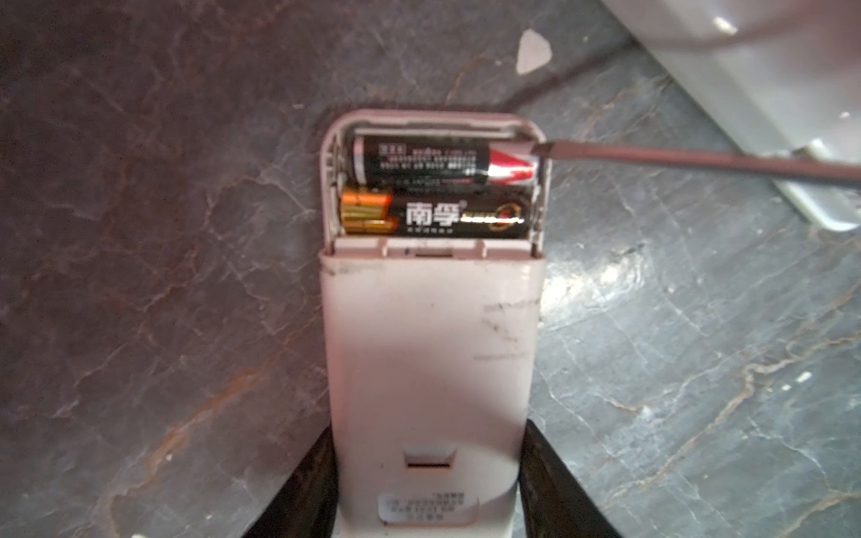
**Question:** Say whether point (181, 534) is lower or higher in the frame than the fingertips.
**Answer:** Lower

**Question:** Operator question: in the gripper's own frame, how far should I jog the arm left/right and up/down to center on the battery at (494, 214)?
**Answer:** 17 mm to the right, 66 mm up

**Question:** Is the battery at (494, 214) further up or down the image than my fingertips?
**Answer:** Up

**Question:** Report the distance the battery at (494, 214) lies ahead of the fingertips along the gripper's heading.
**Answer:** 6 mm

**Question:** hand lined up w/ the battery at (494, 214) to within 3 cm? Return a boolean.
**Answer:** False

